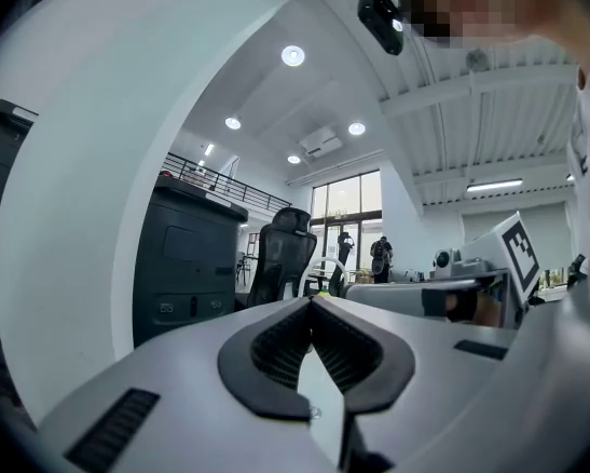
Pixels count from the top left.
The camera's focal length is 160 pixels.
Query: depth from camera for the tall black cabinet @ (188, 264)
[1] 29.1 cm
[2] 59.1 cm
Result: 2
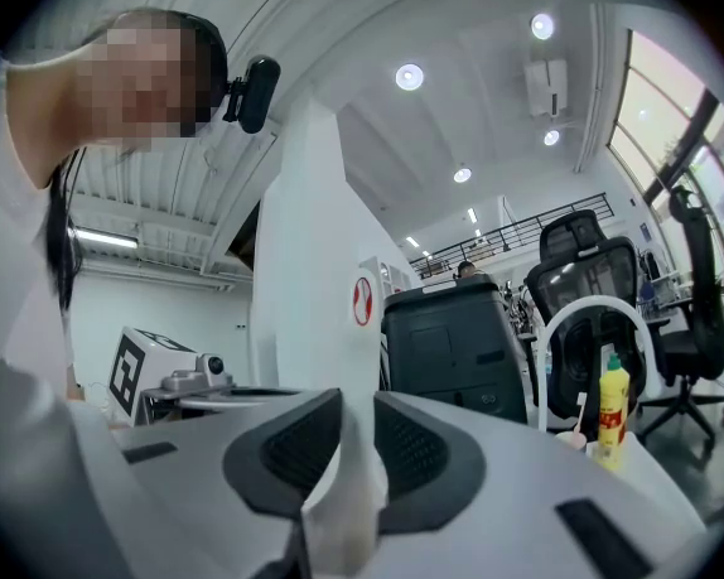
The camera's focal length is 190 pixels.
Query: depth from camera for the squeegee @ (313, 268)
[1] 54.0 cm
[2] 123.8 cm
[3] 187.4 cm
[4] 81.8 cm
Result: 1
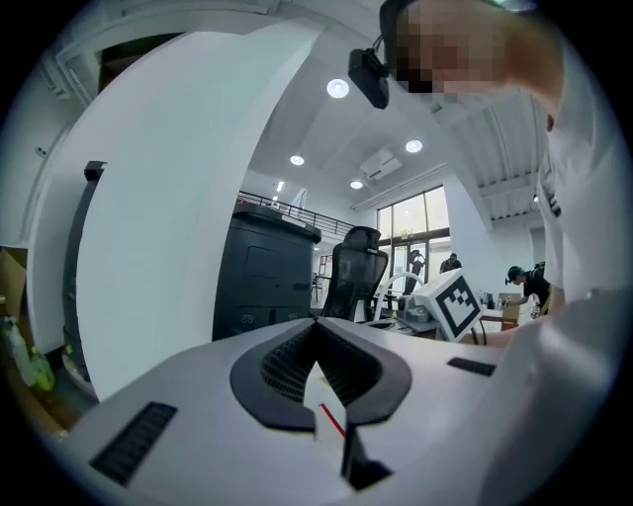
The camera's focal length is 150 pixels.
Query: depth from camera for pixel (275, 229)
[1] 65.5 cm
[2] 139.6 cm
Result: 1
